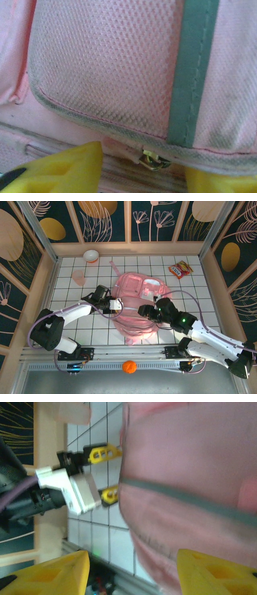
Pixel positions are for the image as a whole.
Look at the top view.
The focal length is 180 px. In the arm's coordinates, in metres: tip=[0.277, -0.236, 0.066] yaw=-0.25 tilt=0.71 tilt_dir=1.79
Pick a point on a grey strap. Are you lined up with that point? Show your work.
Grey strap: pixel (194, 60)
Spot straight below the gripper: (142, 151)
Gap right in the picture ≈ 0.030 m
Gap up in the picture ≈ 0.039 m
Picture right, in the arm's axes = (cos(yaw), sin(yaw)) = (cos(-0.25), sin(-0.25)) = (0.969, -0.247)
Picture up, in the arm's axes = (-sin(yaw), cos(yaw)) = (0.247, 0.969)
Move = gap right × picture right + gap up × picture up = 0.030 × (0.969, -0.247) + 0.039 × (0.247, 0.969) = (0.039, 0.030) m
New position = tip + move = (0.277, -0.236) + (0.039, 0.030) = (0.316, -0.206) m
Distance to move = √(0.039² + 0.030²) = 0.049 m
Lined up (within 0.02 m)? 0.049 ≥ 0.02, so no
